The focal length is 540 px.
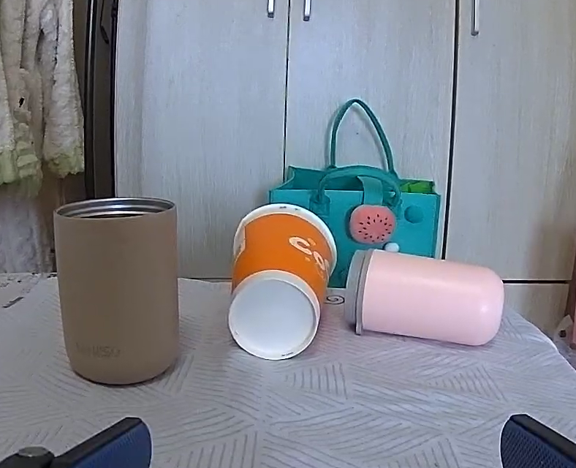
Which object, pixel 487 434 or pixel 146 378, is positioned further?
pixel 146 378

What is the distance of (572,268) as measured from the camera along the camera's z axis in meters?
1.193

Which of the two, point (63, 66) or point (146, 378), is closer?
point (146, 378)

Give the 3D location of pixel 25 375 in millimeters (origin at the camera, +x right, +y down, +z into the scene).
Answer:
(-170, 86, 313)

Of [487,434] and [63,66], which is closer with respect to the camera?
[487,434]

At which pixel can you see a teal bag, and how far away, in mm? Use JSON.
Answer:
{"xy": [354, 205], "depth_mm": 918}

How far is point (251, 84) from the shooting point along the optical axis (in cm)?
107.2

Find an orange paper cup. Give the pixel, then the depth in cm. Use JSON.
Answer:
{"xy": [279, 281], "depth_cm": 34.5}

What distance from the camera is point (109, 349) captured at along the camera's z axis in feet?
0.981

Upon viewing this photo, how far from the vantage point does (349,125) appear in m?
1.088

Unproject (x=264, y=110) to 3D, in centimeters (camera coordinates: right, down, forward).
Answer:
(-4.9, -25.0, 108.5)

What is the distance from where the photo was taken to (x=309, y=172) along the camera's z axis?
3.432 feet

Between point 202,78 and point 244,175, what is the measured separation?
0.219m

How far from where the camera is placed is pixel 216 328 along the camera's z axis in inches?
15.92

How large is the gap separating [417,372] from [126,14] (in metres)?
0.974

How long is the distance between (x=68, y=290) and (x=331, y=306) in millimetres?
231

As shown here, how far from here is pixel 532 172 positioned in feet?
3.733

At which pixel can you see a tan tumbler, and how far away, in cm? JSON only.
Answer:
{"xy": [117, 290], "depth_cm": 29.3}

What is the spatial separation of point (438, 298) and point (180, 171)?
81.1 centimetres

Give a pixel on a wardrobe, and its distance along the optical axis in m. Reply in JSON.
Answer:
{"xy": [354, 7], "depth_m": 1.051}

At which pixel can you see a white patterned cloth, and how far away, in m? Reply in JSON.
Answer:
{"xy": [317, 411], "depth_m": 0.289}

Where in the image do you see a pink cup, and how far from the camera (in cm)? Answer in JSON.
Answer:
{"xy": [427, 298], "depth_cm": 37.8}

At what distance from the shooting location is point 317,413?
0.287 meters
